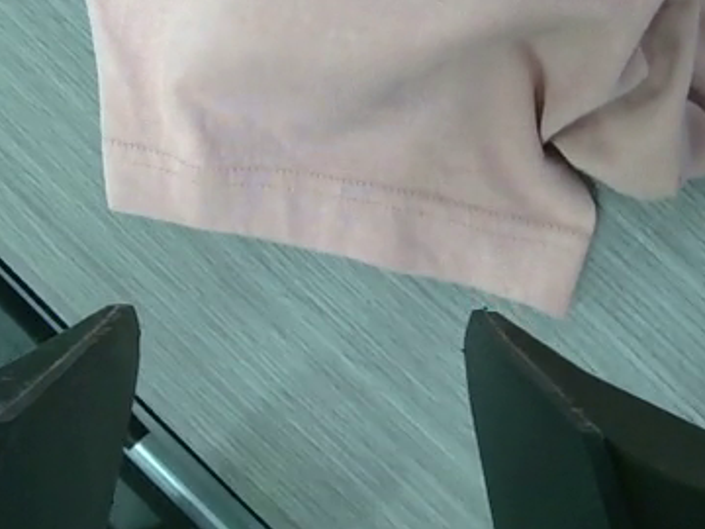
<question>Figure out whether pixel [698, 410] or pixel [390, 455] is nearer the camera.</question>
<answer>pixel [698, 410]</answer>
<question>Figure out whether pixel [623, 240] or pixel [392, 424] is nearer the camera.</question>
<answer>pixel [623, 240]</answer>
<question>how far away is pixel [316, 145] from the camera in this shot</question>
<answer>0.240 m</answer>
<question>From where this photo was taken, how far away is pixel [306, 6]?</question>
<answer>0.221 m</answer>
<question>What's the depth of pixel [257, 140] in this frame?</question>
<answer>0.245 m</answer>
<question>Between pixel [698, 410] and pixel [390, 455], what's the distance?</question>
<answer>0.101 m</answer>
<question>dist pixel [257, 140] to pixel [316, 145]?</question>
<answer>0.020 m</answer>
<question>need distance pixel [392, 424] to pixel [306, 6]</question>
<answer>0.142 m</answer>
